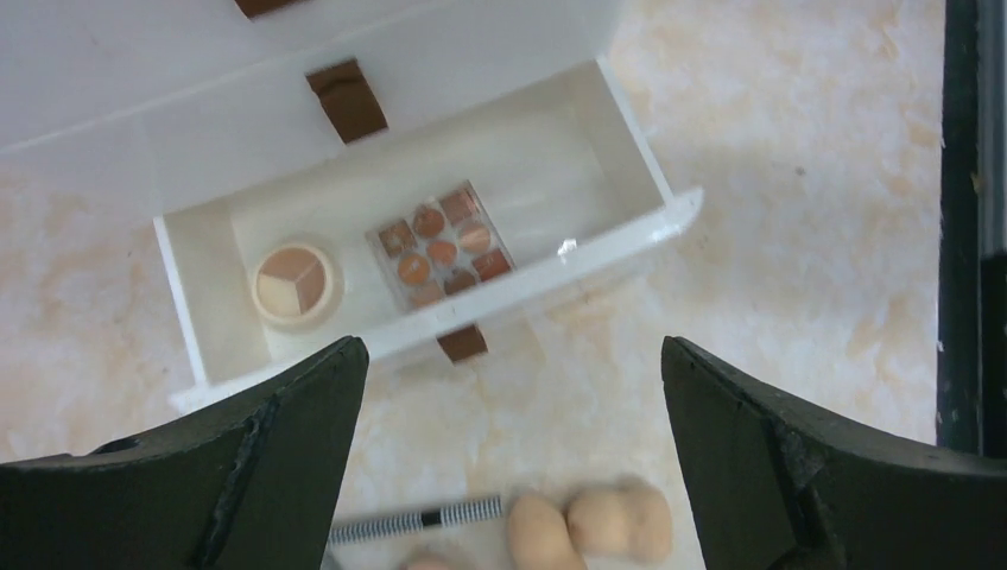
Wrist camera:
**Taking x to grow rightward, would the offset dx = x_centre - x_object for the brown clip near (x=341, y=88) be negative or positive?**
positive

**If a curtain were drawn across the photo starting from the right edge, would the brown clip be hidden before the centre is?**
no

